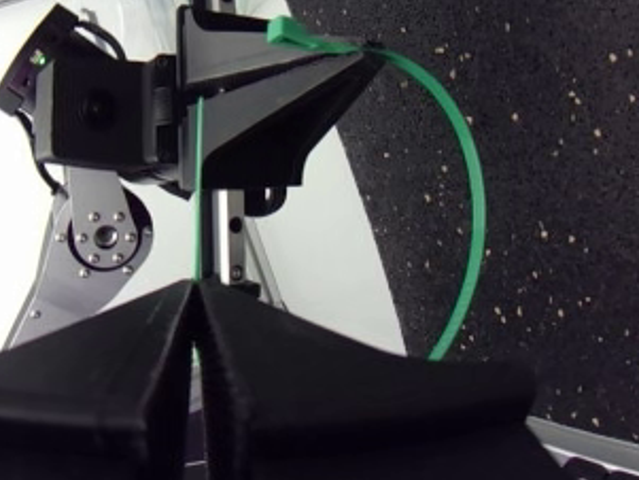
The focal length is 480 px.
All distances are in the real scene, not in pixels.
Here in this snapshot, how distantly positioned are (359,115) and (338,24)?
0.081 meters

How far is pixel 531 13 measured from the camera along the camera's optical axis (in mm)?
233

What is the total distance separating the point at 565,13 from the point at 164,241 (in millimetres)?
682

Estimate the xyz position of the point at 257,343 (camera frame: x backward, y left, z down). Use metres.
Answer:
(-0.068, 0.008, 0.015)

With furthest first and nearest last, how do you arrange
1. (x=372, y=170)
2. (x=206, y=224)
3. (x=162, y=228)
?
1. (x=162, y=228)
2. (x=372, y=170)
3. (x=206, y=224)

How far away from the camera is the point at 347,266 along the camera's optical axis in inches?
22.37

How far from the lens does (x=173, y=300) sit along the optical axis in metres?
0.087

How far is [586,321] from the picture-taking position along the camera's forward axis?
284 millimetres

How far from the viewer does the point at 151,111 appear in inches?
7.28

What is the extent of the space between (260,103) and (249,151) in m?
0.033

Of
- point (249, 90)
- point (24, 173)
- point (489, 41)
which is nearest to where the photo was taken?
point (249, 90)

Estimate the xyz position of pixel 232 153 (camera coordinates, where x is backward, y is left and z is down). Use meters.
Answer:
(-0.172, 0.031, -0.031)

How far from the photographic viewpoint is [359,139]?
42.7 centimetres

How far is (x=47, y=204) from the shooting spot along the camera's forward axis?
669 mm

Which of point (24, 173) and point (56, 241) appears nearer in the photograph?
point (56, 241)

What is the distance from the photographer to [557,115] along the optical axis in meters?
0.251

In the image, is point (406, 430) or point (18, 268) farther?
point (18, 268)

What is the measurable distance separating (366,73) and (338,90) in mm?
14

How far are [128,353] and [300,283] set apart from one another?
25.66 inches

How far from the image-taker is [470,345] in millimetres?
402

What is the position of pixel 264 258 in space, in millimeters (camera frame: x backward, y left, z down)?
(-791, 90, 30)

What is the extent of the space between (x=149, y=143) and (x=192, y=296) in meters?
0.114

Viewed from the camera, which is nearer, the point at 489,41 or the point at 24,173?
the point at 489,41
